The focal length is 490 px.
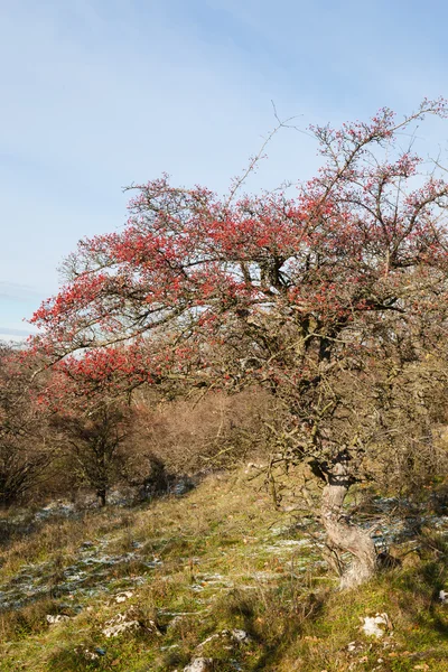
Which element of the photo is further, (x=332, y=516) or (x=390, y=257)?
(x=390, y=257)

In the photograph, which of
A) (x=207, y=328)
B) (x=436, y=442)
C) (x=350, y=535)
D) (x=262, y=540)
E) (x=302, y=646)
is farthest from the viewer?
(x=436, y=442)

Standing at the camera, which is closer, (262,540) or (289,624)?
(289,624)

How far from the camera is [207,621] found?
6.27m

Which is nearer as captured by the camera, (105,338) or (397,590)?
(397,590)

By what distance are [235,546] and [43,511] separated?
1030 cm

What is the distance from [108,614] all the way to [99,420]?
10.8m

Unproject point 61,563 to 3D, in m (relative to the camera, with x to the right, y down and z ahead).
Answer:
(-3.24, 4.53, 9.67)

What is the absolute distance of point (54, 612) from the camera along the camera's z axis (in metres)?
7.06

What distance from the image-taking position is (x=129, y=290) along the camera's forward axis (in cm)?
884

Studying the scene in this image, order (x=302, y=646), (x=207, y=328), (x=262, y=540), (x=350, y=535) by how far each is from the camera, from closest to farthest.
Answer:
1. (x=302, y=646)
2. (x=350, y=535)
3. (x=207, y=328)
4. (x=262, y=540)

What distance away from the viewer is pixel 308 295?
26.6ft

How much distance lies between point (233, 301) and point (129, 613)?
475 centimetres

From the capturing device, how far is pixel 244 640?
5.68m

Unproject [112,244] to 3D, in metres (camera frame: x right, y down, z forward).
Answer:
(-2.12, -1.74, 9.27)

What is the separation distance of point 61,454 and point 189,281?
39.6ft

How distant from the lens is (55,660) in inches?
217

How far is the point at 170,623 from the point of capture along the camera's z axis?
20.8 feet

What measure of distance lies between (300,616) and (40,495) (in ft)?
49.9

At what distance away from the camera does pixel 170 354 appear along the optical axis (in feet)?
26.1

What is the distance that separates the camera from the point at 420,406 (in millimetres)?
8336

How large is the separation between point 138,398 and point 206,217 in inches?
311

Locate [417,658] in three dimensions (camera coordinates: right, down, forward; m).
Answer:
(1.94, 3.23, 4.88)
